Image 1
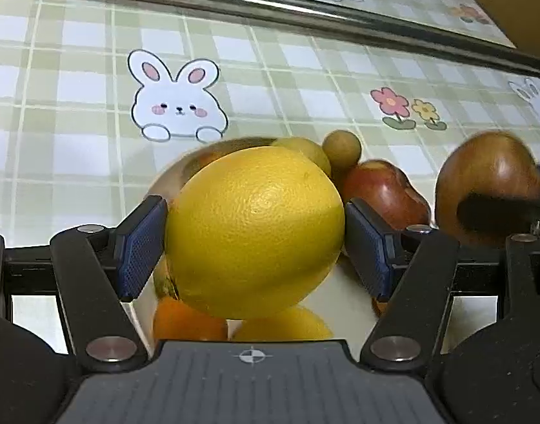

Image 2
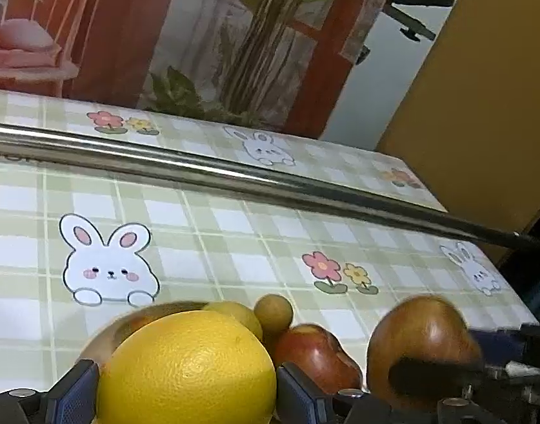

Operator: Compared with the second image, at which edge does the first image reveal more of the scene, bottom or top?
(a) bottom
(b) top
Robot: (a) bottom
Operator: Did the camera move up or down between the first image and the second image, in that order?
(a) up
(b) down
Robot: (a) up
